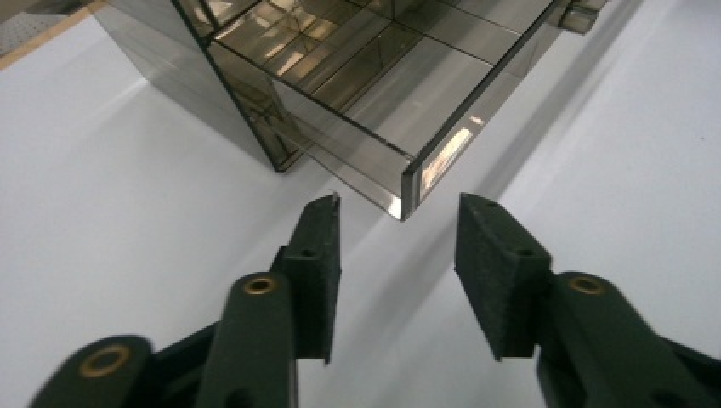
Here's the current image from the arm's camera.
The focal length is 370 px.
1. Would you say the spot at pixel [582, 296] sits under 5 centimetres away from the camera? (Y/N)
N.
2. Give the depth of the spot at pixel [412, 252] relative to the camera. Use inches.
Roughly 5.9 inches.
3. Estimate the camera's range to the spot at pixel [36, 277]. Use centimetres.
Close to 17.3 centimetres.
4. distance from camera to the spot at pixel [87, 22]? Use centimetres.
About 29.4 centimetres from the camera.
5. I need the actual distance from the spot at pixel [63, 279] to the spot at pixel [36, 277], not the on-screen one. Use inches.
roughly 0.6 inches
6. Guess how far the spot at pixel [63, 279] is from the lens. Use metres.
Its depth is about 0.170 metres.
